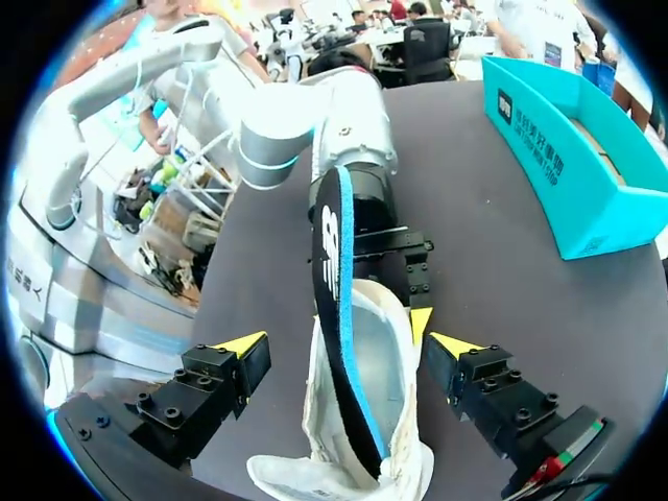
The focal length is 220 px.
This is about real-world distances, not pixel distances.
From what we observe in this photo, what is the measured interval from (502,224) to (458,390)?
247 mm

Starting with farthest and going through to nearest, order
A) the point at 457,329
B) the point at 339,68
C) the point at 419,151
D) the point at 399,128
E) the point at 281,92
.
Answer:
the point at 339,68
the point at 399,128
the point at 419,151
the point at 281,92
the point at 457,329

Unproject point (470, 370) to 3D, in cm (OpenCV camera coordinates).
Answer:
(4.5, 4.2, 6.5)

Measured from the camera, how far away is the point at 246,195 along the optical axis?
1.624ft

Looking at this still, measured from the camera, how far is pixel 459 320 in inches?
8.33

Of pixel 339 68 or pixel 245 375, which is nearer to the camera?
pixel 245 375

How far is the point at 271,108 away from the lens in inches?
8.96

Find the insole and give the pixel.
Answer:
(336,312)

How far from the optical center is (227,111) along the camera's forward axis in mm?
277

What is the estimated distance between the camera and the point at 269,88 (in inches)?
8.82

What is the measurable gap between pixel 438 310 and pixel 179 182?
2024 millimetres

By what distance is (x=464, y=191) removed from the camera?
0.278 metres

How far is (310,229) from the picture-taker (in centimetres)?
35.3

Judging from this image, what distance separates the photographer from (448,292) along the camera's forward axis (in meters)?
0.230

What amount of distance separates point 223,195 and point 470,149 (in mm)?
2143

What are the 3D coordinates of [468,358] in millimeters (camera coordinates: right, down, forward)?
(47, 40, 71)

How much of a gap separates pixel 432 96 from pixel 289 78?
285.0 centimetres

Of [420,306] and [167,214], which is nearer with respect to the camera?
[420,306]
